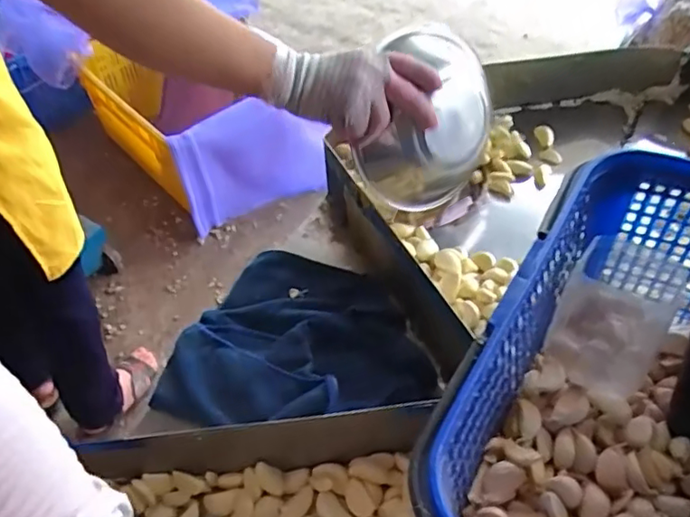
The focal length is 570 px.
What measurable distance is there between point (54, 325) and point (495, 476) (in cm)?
86.4

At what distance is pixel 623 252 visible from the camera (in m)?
0.483

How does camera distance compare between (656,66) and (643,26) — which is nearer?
(656,66)

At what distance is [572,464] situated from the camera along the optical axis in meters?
0.409

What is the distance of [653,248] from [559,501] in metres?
0.222

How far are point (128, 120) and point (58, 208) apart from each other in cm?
74.4

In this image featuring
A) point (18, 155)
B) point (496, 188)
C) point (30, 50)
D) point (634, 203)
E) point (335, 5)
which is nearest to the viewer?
point (634, 203)

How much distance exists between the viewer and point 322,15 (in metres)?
2.218

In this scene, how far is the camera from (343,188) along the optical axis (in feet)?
2.078

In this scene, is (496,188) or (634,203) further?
(496,188)

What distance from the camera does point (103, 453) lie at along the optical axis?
17.13 inches

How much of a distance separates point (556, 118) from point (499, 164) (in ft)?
0.482

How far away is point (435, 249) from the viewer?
62.2cm

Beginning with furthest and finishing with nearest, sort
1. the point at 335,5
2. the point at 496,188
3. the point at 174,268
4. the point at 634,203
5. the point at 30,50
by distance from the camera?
the point at 335,5 > the point at 30,50 > the point at 174,268 > the point at 496,188 > the point at 634,203

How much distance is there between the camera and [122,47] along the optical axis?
19.85 inches

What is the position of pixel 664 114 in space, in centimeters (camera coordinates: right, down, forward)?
(43.5, -19.7, 77.9)

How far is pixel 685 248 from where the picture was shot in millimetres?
462

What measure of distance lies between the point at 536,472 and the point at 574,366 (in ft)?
0.343

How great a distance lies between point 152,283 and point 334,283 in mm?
1095

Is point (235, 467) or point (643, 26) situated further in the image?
point (643, 26)

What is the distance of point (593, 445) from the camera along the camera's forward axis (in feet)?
1.343

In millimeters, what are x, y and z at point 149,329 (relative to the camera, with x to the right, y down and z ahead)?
(-506, 184, 1488)

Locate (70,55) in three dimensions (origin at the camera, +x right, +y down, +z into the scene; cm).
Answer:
(-80.5, -59.6, 168.9)
